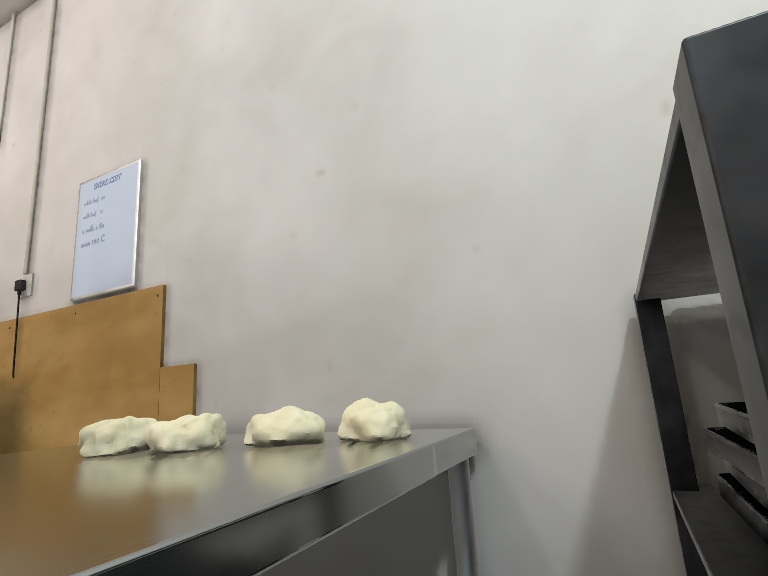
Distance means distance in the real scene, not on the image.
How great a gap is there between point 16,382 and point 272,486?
5.383 ft

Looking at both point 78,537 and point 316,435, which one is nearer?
point 78,537

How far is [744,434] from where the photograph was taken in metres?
0.480

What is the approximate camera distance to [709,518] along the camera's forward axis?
1.721 ft

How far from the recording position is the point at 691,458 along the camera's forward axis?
0.654 metres

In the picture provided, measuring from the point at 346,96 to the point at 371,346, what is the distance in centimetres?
62.2

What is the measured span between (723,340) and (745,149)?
2.291ft

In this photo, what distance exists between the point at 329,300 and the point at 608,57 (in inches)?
29.29

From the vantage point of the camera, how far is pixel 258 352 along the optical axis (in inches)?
44.36

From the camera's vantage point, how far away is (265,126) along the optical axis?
1.247 m

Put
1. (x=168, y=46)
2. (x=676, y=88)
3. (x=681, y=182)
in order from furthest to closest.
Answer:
(x=168, y=46), (x=681, y=182), (x=676, y=88)

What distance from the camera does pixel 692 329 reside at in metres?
0.734

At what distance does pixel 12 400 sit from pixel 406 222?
59.84 inches

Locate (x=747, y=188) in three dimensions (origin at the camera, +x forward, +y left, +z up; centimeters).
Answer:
(15.6, -12.4, 3.4)

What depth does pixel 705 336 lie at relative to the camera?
2.377ft

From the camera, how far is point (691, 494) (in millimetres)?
631

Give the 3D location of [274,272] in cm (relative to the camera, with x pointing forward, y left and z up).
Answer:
(114.6, 27.4, 3.9)

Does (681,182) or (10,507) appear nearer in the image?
(681,182)

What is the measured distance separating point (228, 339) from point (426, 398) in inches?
22.00

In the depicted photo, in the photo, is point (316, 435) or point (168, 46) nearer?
point (316, 435)

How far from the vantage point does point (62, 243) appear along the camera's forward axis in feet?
5.261

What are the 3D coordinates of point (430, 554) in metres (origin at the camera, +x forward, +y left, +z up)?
(0.860, -0.087, -0.500)

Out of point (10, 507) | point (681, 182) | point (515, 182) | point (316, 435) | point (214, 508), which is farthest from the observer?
point (515, 182)
